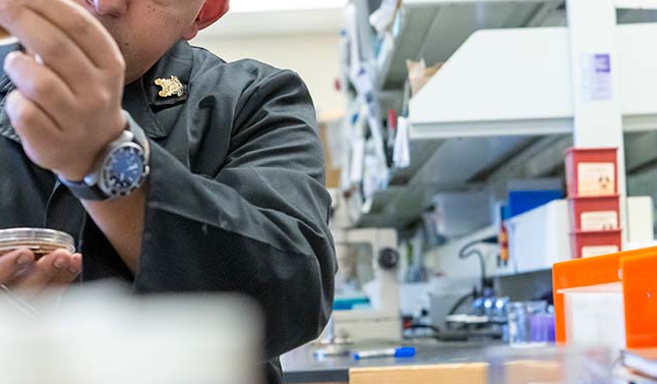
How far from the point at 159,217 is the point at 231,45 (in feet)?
26.2

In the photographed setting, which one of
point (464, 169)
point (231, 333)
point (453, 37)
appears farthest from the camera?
point (464, 169)

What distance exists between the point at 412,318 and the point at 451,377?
324 centimetres

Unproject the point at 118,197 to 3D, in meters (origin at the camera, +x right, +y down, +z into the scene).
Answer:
(-0.21, 0.01, 1.06)

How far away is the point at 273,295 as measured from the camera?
1204 mm

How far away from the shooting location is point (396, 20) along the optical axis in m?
3.08

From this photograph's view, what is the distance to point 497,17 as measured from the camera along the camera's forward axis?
321 cm

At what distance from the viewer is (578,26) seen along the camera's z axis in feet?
8.84

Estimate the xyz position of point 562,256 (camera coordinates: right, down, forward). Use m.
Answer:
(0.62, 0.17, 2.81)

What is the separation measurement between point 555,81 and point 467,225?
2107 mm

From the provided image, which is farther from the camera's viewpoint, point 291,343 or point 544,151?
point 544,151

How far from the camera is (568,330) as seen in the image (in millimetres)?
1581

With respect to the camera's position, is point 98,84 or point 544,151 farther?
point 544,151

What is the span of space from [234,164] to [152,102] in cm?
19

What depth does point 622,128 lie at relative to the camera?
273 centimetres

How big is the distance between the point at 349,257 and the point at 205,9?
4441 millimetres

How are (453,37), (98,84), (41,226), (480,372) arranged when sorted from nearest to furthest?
(98,84) → (41,226) → (480,372) → (453,37)

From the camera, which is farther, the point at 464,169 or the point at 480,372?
the point at 464,169

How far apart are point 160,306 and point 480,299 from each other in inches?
151

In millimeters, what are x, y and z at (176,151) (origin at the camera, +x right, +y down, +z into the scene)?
(-227, -61, 1562)

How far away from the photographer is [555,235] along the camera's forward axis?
2.86 metres

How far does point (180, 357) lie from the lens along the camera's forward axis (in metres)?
0.47

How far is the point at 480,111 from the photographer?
107 inches
